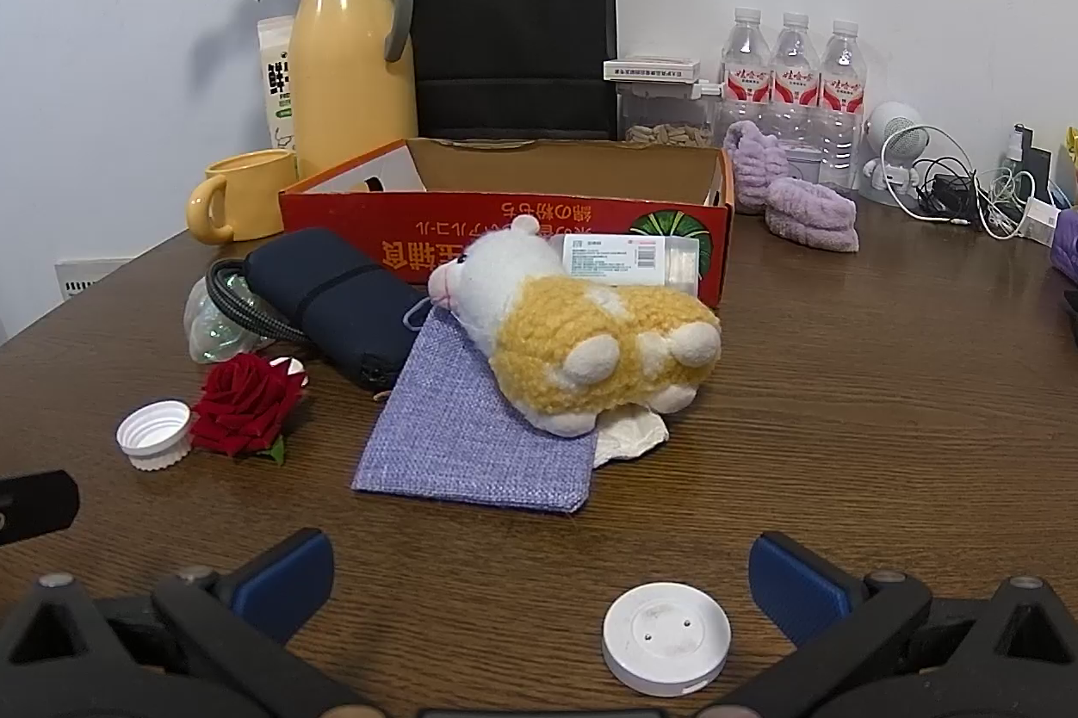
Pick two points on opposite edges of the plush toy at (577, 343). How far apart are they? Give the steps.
Physical span: about 13.5 cm
Edge pixels: (434, 271), (690, 400)
Span in the image = sqrt((690 - 434)^2 + (400 - 271)^2) = 287 px
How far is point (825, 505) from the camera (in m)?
0.244
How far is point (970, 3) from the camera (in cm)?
59.2
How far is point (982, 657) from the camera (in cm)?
6.1
